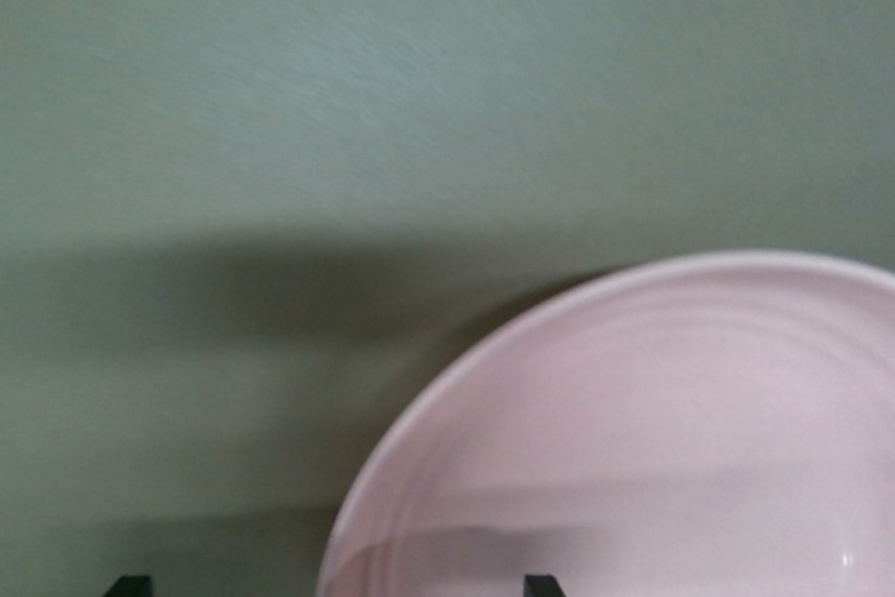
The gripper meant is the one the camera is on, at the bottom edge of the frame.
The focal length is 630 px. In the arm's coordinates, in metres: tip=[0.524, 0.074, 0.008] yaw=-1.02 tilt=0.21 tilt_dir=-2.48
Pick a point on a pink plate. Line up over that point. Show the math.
Pink plate: pixel (633, 506)
Where the gripper would land: (339, 590)
Gap right in the picture ≈ 0.082 m
Gap up in the picture ≈ 0.013 m
Picture right, in the arm's axes = (cos(yaw), sin(yaw)) = (cos(-1.02), sin(-1.02)) = (0.523, -0.852)
Picture up, in the arm's axes = (-sin(yaw), cos(yaw)) = (0.852, 0.523)
Move = gap right × picture right + gap up × picture up = 0.082 × (0.523, -0.852) + 0.013 × (0.852, 0.523) = (0.054, -0.063) m
New position = tip + move = (0.524, 0.074) + (0.054, -0.063) = (0.578, 0.011) m
Length of the move = √(0.054² + (-0.063)²) = 0.083 m
Lined up before moving (within 0.02 m)? 0.083 ≥ 0.02, so no
